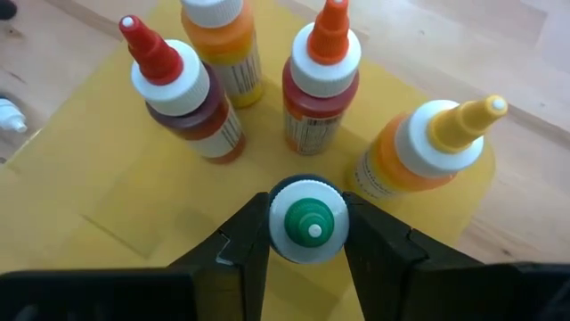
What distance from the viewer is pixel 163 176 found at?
0.655ft

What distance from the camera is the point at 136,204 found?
0.195 m

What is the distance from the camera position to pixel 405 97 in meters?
0.210

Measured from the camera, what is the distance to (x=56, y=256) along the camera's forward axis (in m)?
0.188

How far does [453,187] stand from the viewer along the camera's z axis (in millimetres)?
194

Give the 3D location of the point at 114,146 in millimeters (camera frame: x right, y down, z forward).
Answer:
(-120, -8, 205)

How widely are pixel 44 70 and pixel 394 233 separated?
0.894 feet

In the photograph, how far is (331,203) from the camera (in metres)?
0.095

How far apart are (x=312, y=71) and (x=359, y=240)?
62 millimetres

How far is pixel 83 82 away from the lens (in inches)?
8.57

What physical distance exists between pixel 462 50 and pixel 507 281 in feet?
0.754

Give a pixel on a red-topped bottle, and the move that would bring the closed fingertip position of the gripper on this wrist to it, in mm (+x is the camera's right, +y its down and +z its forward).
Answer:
(169, 76), offset (-52, -48, -3)

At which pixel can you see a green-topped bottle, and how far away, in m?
(308, 219), 0.088 m

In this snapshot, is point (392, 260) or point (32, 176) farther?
point (32, 176)

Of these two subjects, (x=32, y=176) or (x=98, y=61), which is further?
(x=98, y=61)

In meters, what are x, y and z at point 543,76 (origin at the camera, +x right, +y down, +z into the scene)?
(0.192, -0.060, 0.211)

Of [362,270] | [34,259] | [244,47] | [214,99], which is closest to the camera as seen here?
[362,270]

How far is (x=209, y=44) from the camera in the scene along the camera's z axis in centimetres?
13.6

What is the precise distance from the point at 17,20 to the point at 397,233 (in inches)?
12.50
